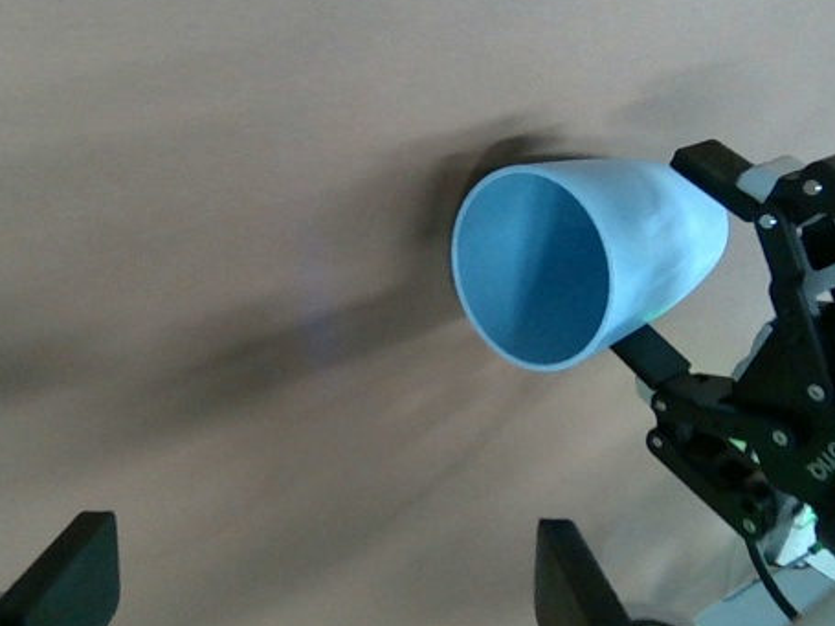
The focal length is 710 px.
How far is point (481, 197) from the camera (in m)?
0.274
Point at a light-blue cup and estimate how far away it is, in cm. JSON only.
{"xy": [577, 252], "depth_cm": 30.7}
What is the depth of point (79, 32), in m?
0.183
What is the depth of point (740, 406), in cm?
25.2
